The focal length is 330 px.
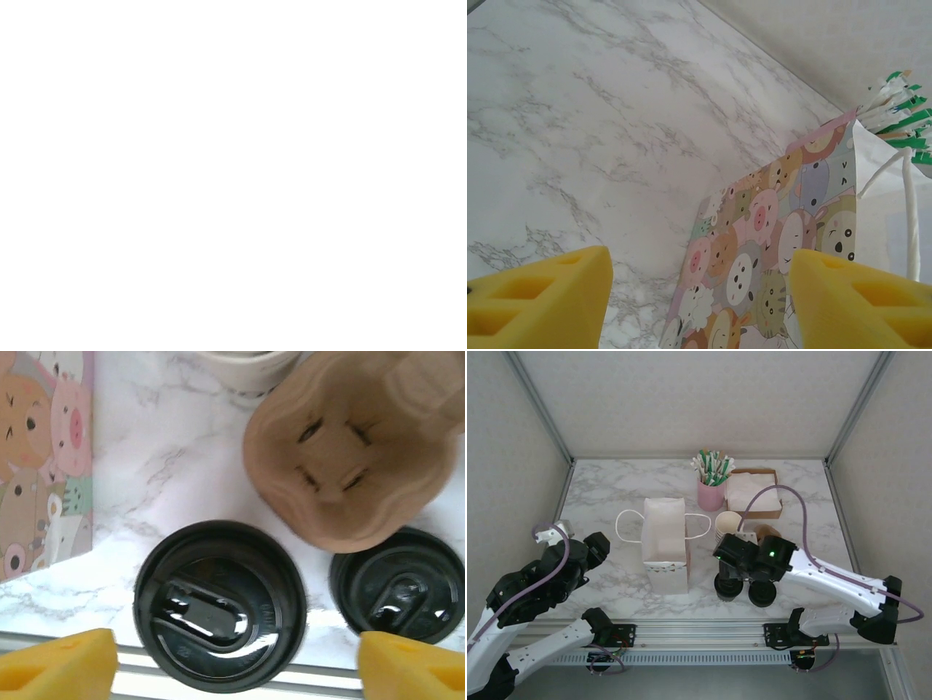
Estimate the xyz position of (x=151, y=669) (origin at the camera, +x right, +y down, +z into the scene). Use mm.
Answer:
(-72, 128, 290)

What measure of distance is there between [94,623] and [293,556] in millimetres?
186

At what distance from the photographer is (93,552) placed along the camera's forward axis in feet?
0.94

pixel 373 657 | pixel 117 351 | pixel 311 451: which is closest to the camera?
pixel 373 657

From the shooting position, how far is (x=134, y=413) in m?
0.27

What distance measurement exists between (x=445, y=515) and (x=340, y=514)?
10.7cm

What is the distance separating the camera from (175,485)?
27.2cm

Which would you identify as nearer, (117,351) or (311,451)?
(311,451)

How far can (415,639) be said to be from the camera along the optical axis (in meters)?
0.22

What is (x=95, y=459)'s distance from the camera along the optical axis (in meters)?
0.28

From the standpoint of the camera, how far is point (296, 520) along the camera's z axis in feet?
0.61

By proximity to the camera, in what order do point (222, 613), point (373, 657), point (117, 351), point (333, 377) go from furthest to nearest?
point (117, 351), point (333, 377), point (222, 613), point (373, 657)

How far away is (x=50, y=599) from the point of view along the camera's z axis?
29.3 centimetres

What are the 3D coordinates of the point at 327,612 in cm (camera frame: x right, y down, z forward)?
(7.9, 7.2, 26.9)

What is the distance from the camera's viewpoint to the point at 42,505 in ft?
0.70

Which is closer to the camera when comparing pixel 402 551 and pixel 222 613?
pixel 222 613

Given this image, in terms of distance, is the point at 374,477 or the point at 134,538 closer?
the point at 374,477

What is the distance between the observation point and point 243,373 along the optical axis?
17.5 centimetres

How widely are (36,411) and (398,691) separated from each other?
0.23m

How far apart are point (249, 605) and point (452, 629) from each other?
156 millimetres

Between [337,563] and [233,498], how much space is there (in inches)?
3.82

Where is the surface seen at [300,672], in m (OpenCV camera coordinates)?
(0.058, 0.125, 0.274)
